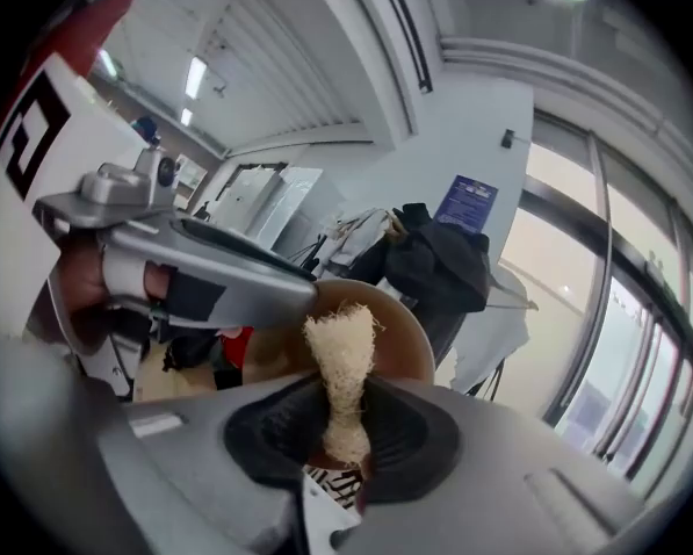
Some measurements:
[INFO] closer one (the surface at column 411, row 173, the surface at column 326, row 160): The surface at column 411, row 173.
[INFO] the surface at column 392, row 178 z-depth: 48.6 inches.
[INFO] estimated depth of the surface at column 471, row 253: 21.1 inches.
[INFO] the surface at column 311, row 412 depth estimate: 3.1 inches.
[INFO] camera range to the surface at column 442, row 202: 39.2 inches.
[INFO] the surface at column 297, row 151–the surface at column 442, row 202 distance: 84.2 inches.
